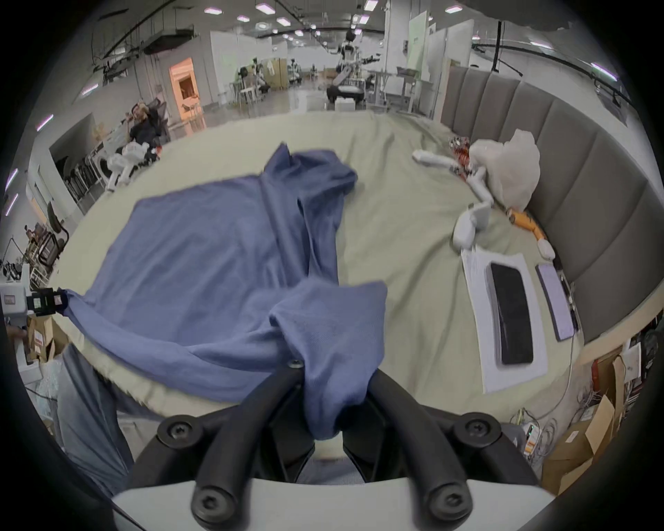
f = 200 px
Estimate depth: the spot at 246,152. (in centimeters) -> 48.6
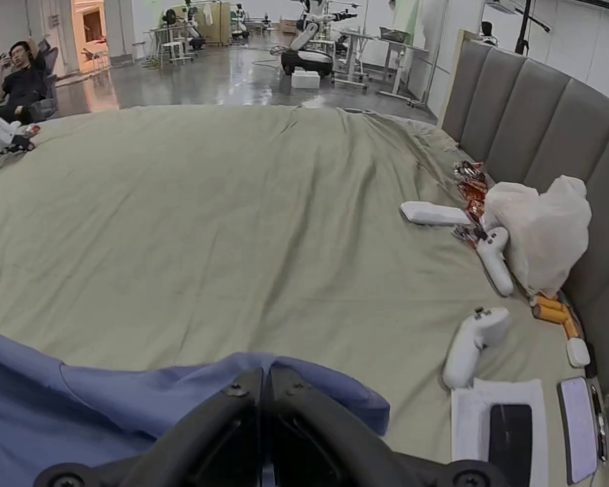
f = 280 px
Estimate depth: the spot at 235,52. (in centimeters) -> 484.3
